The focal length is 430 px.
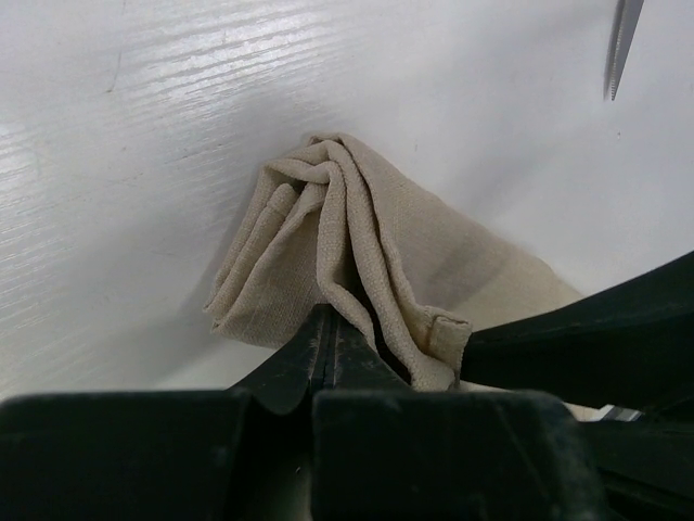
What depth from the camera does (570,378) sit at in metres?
0.128

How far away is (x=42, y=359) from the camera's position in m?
0.130

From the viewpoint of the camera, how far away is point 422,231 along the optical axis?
0.564 ft

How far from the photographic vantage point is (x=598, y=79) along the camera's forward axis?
0.243 metres

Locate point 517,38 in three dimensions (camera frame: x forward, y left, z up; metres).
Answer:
(0.203, -0.081, 0.110)

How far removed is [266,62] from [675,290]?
138 millimetres

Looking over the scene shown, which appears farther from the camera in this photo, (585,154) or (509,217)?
(585,154)

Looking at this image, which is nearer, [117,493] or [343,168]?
[117,493]

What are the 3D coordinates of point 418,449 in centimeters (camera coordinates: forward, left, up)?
(3.1, -0.5, -1.4)

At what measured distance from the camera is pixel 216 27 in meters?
0.133

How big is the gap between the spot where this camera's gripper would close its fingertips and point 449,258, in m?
0.065

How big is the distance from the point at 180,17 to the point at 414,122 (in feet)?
0.320

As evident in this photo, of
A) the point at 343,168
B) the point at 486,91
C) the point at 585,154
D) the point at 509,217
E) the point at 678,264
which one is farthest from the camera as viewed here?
the point at 585,154

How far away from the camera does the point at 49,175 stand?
12.0 centimetres

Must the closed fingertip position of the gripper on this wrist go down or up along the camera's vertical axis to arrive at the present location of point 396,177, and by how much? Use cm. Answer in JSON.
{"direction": "up", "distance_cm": 5.0}

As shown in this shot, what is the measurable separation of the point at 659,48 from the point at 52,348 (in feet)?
1.187

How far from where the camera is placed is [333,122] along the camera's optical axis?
0.162 metres

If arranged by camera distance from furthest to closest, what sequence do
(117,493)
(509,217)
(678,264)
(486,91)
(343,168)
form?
1. (509,217)
2. (486,91)
3. (343,168)
4. (678,264)
5. (117,493)

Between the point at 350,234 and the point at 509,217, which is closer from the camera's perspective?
the point at 350,234

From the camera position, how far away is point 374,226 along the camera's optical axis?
0.131 m

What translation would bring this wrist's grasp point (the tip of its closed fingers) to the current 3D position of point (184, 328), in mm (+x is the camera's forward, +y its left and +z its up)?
(2, 53, -6)

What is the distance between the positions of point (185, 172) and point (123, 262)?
0.116ft

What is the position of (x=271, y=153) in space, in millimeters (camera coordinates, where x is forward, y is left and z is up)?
(153, 28, 41)

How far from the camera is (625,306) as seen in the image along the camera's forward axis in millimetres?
108

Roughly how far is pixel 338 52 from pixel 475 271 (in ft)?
0.365

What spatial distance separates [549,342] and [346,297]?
0.191ft

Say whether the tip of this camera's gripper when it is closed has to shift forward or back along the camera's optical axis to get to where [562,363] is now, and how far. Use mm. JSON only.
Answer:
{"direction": "back", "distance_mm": 26}
